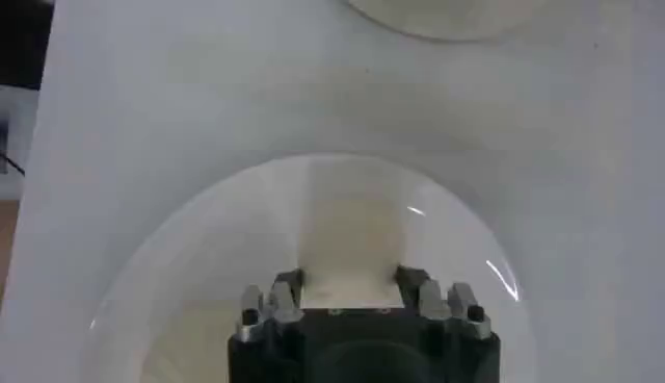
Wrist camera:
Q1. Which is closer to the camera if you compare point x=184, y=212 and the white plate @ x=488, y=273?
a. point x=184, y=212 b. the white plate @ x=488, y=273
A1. a

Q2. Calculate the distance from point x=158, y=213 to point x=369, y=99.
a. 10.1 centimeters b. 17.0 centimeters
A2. b

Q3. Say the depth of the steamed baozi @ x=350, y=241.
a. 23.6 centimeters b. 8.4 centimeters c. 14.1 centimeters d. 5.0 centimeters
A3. a

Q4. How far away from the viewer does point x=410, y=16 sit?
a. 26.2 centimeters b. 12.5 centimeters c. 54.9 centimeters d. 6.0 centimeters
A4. a

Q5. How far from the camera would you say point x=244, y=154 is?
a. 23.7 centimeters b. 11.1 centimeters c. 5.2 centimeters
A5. a

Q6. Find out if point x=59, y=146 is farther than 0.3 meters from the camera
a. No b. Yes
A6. a

